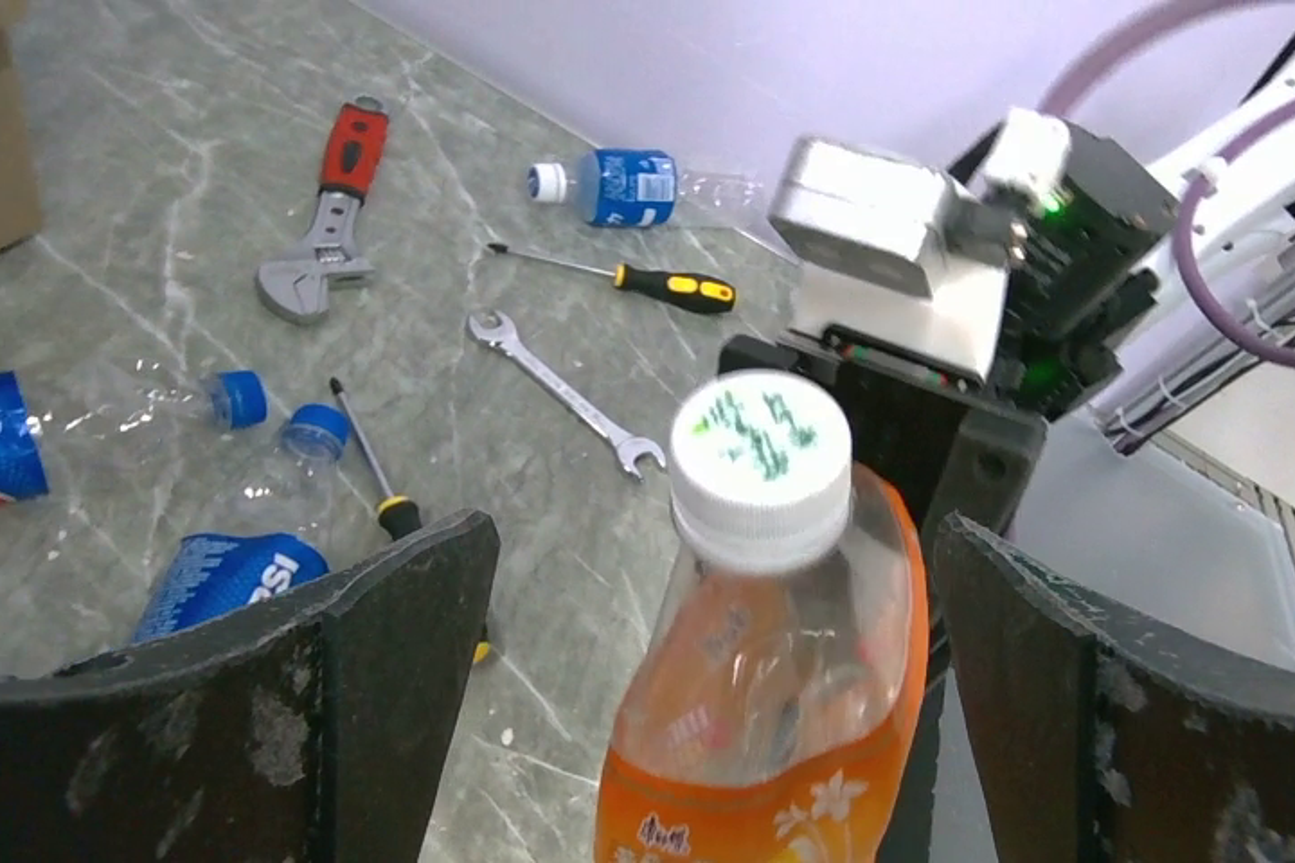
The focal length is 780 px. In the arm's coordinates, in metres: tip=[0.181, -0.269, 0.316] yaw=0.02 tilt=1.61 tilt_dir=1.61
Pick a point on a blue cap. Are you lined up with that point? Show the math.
Blue cap: pixel (240, 405)
Spot straight below the gripper: (712, 527)
Offset right in the image ≈ -0.172 m
Offset up in the image ≈ 0.195 m
Image right, in the arm's axes = (cos(yaw), sin(yaw)) = (cos(0.02), sin(0.02)) = (1.000, 0.020)
Image up, in the arm's axes = (-sin(yaw), cos(yaw)) = (-0.020, 1.000)
Move = offset right · image right + offset up · image up = -0.172 · (1.000, 0.020) + 0.195 · (-0.020, 1.000) = (-0.176, 0.192) m
Goal = tip + move = (0.181, -0.269) + (-0.176, 0.192) = (0.005, -0.077) m
Distance to move = √((-0.176)² + 0.192²) = 0.260 m
Lined up (within 0.02 m)? 0.260 ≥ 0.02, so no
